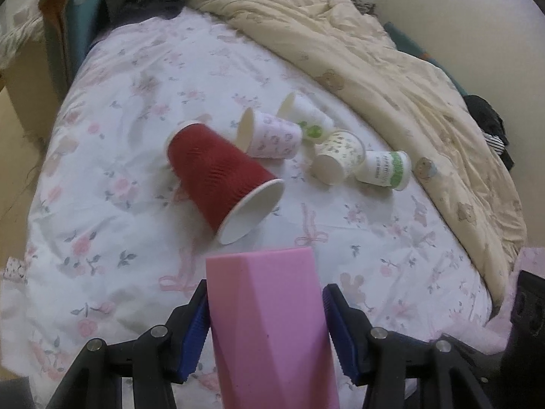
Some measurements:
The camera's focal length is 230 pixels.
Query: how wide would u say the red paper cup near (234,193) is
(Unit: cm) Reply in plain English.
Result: I'd put it at 6.8 cm.
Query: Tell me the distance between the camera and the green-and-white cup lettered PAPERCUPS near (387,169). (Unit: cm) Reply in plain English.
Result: Maybe 33.1 cm.
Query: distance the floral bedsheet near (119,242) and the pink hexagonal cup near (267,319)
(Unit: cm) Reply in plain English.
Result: It comes to 19.6 cm.
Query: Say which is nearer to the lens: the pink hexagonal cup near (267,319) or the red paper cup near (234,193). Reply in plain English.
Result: The pink hexagonal cup, by the look of it.
